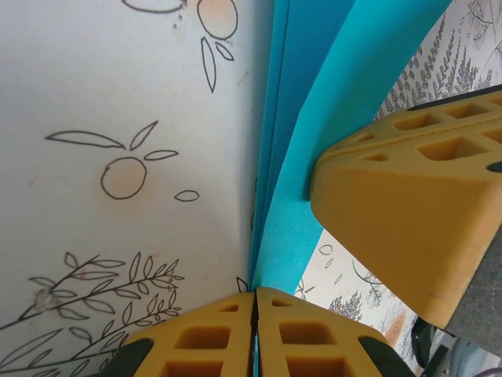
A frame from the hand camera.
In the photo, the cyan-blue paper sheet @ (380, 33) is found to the right of the gripper.
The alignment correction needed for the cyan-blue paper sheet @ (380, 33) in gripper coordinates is 2.9 centimeters right and 7.4 centimeters up.
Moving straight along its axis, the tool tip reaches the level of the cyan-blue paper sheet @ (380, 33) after 1.1 centimeters.
